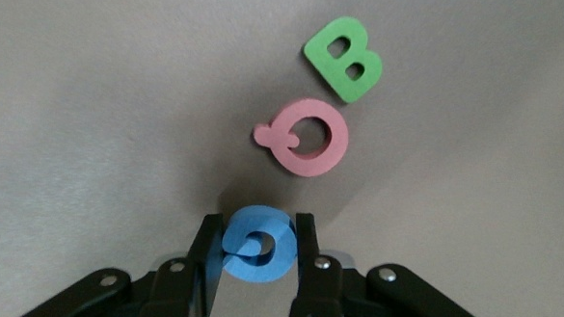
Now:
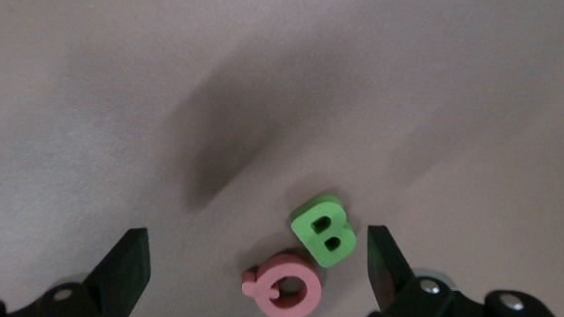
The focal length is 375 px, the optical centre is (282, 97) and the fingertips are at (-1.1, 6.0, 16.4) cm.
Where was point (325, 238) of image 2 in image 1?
[345, 64]
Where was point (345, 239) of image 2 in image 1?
[369, 64]
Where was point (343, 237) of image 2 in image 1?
[367, 62]
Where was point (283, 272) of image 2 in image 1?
[302, 111]
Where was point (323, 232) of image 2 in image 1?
[342, 57]
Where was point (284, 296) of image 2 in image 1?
[306, 149]
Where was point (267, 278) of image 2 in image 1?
[283, 120]
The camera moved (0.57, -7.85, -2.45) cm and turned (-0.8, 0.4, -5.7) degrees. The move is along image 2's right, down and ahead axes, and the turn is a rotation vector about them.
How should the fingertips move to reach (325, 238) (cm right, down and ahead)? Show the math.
In image 1: (345, 64)
Lens distortion: small
Corrected for the turn = (345, 64) rotated by (0.8, -0.4, 5.7) degrees = (346, 65)
Parallax in y = 65 − 238 = -173 px
Pixels from centre = 65 − 97 = -32 px
Depth = (focal length × move down − pixels from centre × move ahead) / parallax = (375 × (-7.85) − (-32) × (-2.45)) / (-173) = (-2943.75 − 78.4) / (-173) = -3022.15 / (-173) = 17.5 cm
Right of the camera = (x − centre x) × depth / focal length = (325 − 282) × 17.5 / 375 = 2.0 cm
Down from the camera = (y − centre y) × depth / focal length = (238 − 97) × 17.5 / 375 = 6.6 cm
Offset = (right, down, depth) − fingertips = (2.0, 6.6, 17.5) − (-1.1, 6.0, 16.4) = (3.1, 0.6, 1.1) cm
Between the fingers? maybe
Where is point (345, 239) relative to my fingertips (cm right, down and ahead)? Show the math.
In image 1: (369, 64)
Lens distortion: small
Corrected for the turn = (369, 64) rotated by (0.8, -0.4, 5.7) degrees = (369, 67)
Parallax in y = 67 − 239 = -172 px
Pixels from centre = 67 − 97 = -30 px
Depth = (focal length × move down − pixels from centre × move ahead) / parallax = (375 × (-7.85) − (-30) × (-2.45)) / (-172) = (-2943.75 − 73.5) / (-172) = -3017.25 / (-172) = 17.5 cm
Right of the camera = (x − centre x) × depth / focal length = (345 − 282) × 17.5 / 375 = 2.9 cm
Down from the camera = (y − centre y) × depth / focal length = (239 − 97) × 17.5 / 375 = 6.6 cm
Offset = (right, down, depth) − fingertips = (2.9, 6.6, 17.5) − (-1.1, 6.0, 16.4) = (4.0, 0.6, 1.1) cm
Between the fingers? maybe
